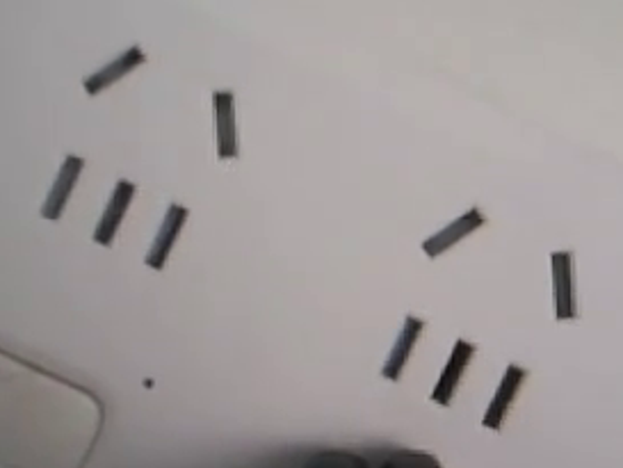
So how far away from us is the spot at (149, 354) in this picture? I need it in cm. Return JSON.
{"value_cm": 12.8}
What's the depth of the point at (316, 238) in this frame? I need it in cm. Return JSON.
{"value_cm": 12.8}
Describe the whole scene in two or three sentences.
Ten short, dark rectangular strips lie on a pale surface in two similar groups of five. A light object with a rounded corner and a dark edge is partly visible at the lower left, near a small dark dot. Dark rounded shapes, probably part of the gripper, show at the bottom edge.
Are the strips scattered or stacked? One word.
Scattered
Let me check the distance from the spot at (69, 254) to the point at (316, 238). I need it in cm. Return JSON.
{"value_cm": 2.8}
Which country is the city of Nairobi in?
Nairobi is in Kenya.
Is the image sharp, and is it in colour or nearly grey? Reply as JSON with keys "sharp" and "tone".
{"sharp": false, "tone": "nearly grey"}
